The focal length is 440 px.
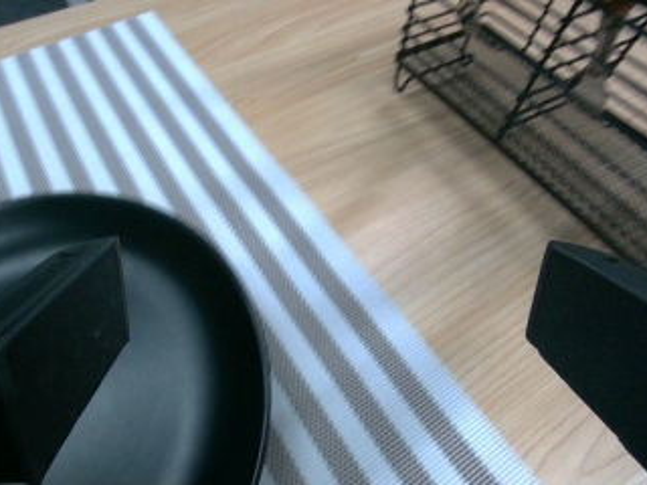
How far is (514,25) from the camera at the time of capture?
36.0 cm

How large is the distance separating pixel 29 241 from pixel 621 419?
0.252 meters

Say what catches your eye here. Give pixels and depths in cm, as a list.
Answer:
- pan (162, 304): 21.1 cm

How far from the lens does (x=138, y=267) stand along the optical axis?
0.717 feet

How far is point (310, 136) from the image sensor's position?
29.3 centimetres

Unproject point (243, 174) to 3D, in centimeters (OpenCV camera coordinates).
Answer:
(-5.0, -4.2, 27.1)

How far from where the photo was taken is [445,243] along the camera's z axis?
25.3cm

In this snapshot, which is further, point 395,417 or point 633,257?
point 633,257

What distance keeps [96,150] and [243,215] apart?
11.2 cm

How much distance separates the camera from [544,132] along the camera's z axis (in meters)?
0.306

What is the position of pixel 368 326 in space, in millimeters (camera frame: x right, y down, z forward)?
(22, 42, 222)

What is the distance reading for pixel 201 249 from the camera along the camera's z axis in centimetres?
21.2

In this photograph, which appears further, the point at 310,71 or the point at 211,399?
the point at 310,71

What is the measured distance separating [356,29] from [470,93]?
0.365 ft

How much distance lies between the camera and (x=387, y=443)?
0.193 metres

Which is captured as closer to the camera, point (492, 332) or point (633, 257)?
point (492, 332)

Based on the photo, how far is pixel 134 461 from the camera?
0.173 metres

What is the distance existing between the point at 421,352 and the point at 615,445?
8.9 cm
